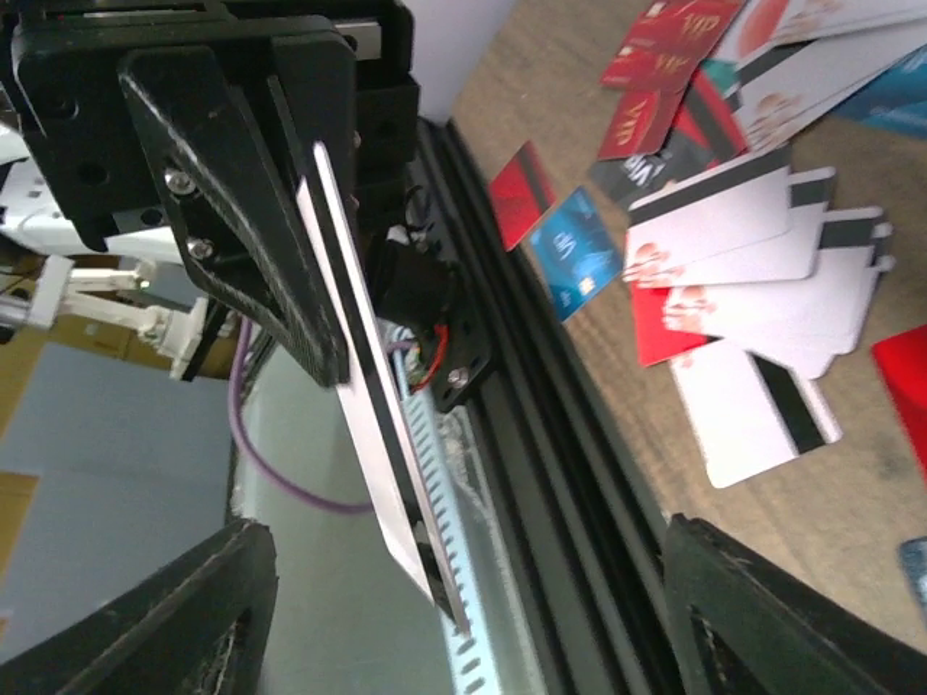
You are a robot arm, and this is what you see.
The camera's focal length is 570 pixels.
Input: i need the depth for the red chip card at (639, 68)
Output: roughly 14.3 inches
Input: Where along the depth axis is the white VIP card at (758, 416), counting from the camera?
Output: roughly 9.4 inches
Input: How much distance separates the camera from the red VIP card at (519, 191)?
Output: roughly 17.4 inches
Input: width of the white VIP card at (758, 416)?
Output: roughly 2.0 inches
